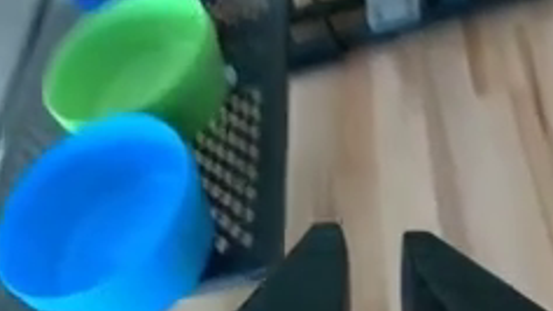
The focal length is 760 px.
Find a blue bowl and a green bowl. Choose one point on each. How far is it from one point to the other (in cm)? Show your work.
Blue bowl: pixel (103, 237), depth ≈ 46.3 cm
Green bowl: pixel (134, 64), depth ≈ 55.7 cm
Offset across the image ≈ 11.4 cm
Depth offset = 55.7 − 46.3 = 9.4 cm
Total distance = √(offset across the image² + depth offset²) = √(11.4² + 9.4²) = 14.8 cm
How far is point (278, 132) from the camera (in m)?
0.48
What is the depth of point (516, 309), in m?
0.08
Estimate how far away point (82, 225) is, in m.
0.47
